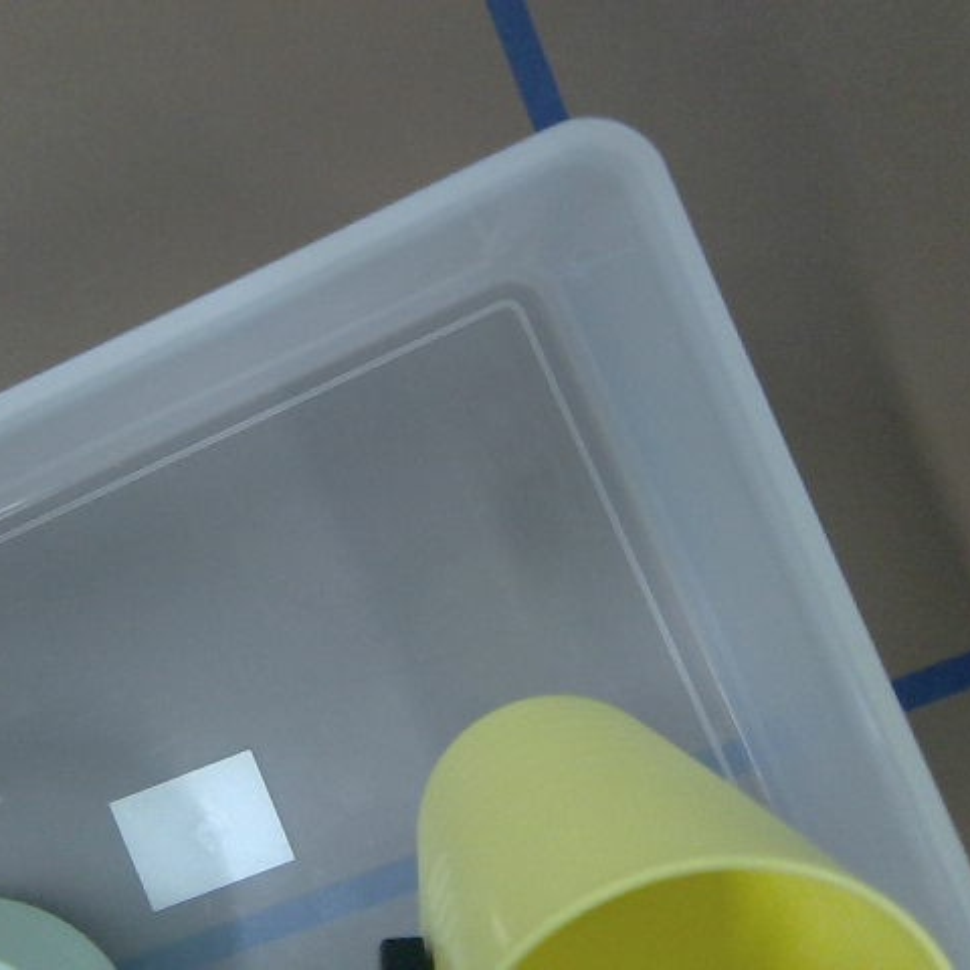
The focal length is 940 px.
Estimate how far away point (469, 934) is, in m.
0.14
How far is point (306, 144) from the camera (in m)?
0.26
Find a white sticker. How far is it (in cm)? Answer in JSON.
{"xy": [201, 829], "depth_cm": 27.1}
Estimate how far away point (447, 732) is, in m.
0.27
